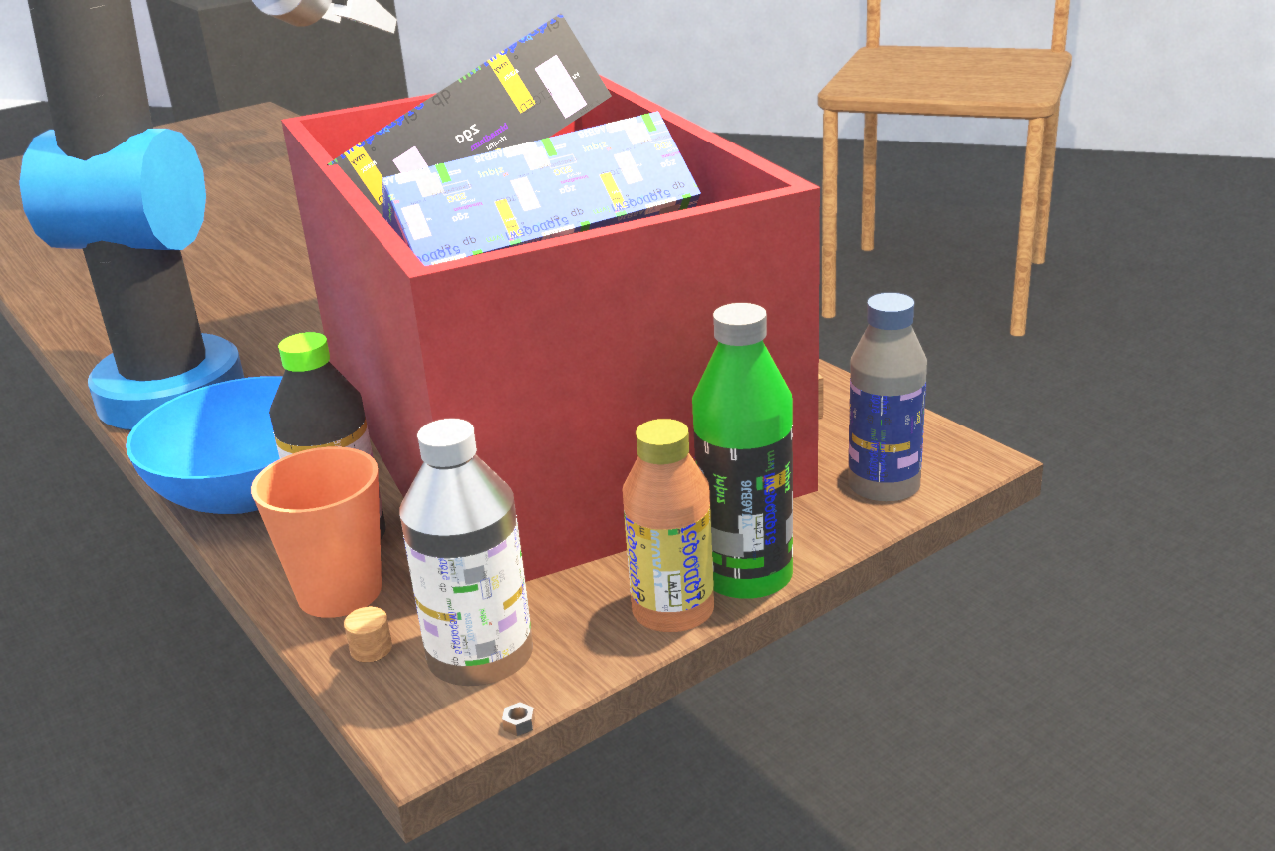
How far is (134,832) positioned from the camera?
150.7cm

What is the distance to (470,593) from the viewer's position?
70.3 centimetres

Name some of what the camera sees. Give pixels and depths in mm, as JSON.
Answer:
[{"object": "bowl", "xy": [208, 444], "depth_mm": 970}]

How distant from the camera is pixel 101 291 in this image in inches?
39.46

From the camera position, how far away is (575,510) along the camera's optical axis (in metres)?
0.81

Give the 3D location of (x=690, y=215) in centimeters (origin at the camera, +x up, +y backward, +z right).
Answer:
(12.4, -75.6, 3.2)

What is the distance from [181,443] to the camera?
958mm

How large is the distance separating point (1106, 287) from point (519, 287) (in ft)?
7.31

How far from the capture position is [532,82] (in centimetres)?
91.1

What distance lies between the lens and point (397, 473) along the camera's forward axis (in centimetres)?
91.4

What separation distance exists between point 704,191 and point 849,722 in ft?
2.94

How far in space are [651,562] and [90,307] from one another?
790 millimetres

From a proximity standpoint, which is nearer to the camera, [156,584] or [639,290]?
[639,290]

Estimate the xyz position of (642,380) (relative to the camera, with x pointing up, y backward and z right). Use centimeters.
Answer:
(2.8, -79.1, 0.3)

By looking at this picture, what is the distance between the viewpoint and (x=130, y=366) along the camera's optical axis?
3.381 ft

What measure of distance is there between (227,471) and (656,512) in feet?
1.30

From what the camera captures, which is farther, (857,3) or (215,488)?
(857,3)

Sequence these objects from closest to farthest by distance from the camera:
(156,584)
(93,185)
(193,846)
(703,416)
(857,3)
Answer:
(703,416) < (93,185) < (193,846) < (156,584) < (857,3)
